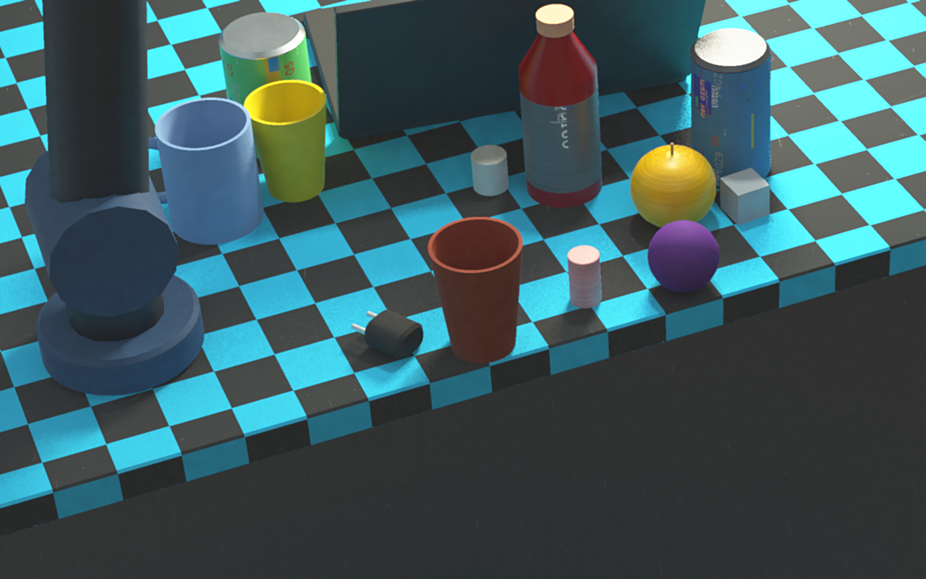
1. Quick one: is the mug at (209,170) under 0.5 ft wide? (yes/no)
yes
